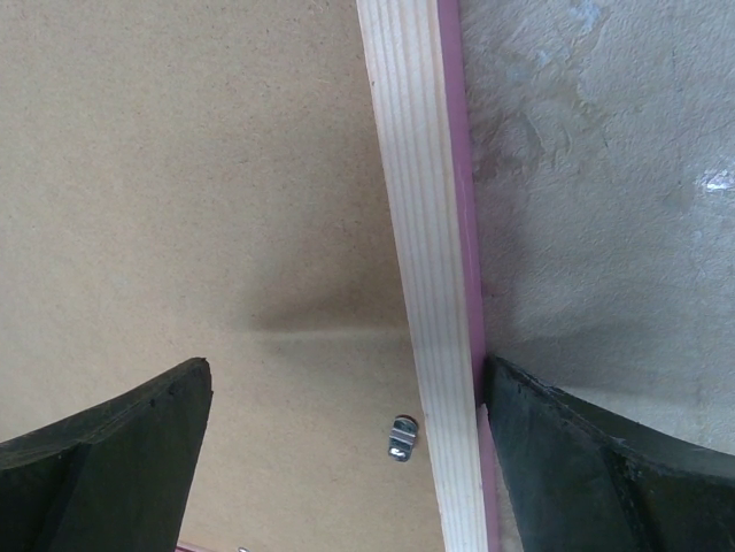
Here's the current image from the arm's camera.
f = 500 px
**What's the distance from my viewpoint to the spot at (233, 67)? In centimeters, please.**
roughly 13.0 cm

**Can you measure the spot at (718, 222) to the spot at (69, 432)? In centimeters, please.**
roughly 13.7 cm

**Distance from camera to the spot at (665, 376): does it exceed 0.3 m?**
nope

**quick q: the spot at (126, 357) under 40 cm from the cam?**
yep

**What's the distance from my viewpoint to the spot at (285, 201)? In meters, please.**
roughly 0.146 m

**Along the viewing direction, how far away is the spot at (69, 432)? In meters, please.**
roughly 0.084 m

